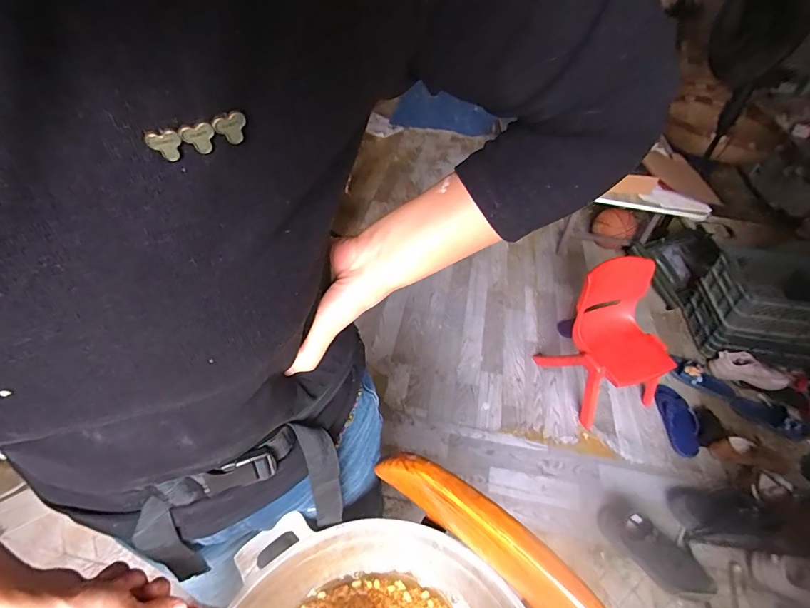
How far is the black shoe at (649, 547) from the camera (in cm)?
116.8
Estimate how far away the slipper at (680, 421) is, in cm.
148.5
